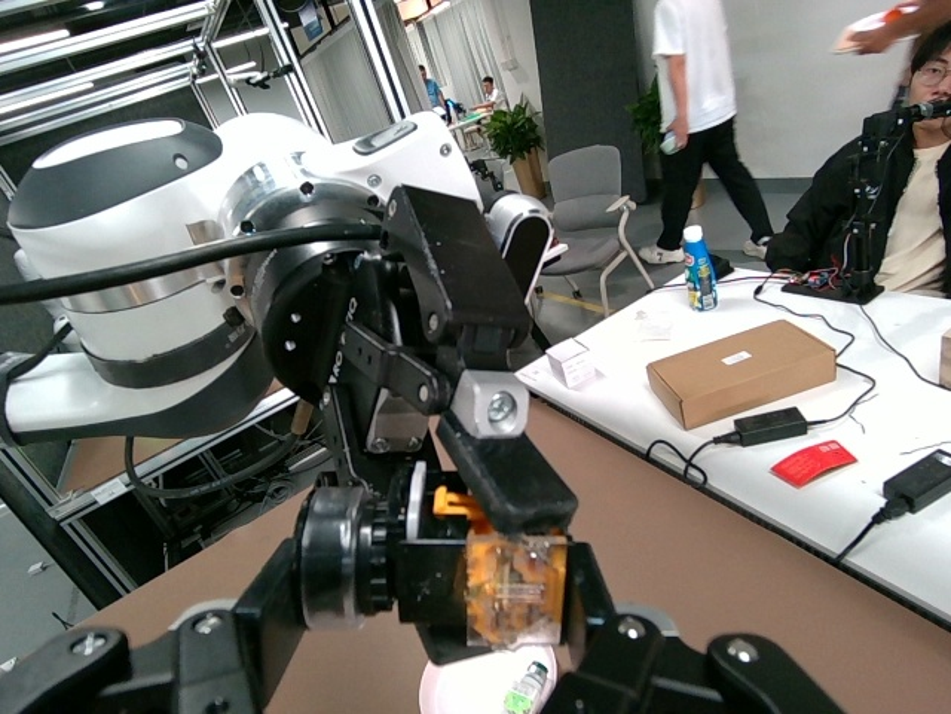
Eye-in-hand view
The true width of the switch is two centimetres.
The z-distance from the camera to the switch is thirteen centimetres.
